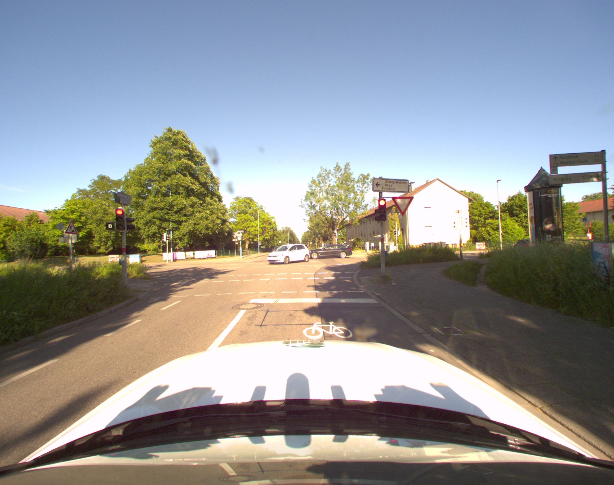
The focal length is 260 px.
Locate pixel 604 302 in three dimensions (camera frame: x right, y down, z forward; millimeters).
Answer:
(5004, 995, 4486)

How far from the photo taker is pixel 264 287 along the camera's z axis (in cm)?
897

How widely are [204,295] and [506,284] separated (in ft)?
28.0

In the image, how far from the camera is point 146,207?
90.7 feet

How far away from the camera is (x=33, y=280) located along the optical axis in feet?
18.2

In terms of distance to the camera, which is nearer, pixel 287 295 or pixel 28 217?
pixel 287 295

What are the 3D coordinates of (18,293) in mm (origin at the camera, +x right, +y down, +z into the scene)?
(-5874, 1016, 5040)

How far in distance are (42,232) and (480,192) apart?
100 m

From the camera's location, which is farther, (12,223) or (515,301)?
(12,223)

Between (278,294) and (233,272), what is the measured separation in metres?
7.60

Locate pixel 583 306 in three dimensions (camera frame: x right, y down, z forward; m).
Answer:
(4.94, 1.13, 4.74)

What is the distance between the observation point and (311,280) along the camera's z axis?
10.8 meters

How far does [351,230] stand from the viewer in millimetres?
67682

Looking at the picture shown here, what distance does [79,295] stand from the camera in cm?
594

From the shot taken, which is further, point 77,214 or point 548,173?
point 77,214

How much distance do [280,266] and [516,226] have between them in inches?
1265

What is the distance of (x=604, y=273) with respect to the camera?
5132 millimetres

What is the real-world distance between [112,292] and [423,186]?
4008cm

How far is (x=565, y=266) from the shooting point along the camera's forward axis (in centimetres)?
641

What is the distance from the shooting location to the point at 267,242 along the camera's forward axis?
6579 cm

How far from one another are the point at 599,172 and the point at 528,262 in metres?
2.16

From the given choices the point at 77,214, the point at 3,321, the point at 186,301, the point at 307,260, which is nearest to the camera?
the point at 3,321

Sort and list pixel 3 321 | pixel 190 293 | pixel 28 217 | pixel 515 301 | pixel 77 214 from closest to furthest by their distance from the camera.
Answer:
pixel 3 321, pixel 515 301, pixel 190 293, pixel 77 214, pixel 28 217
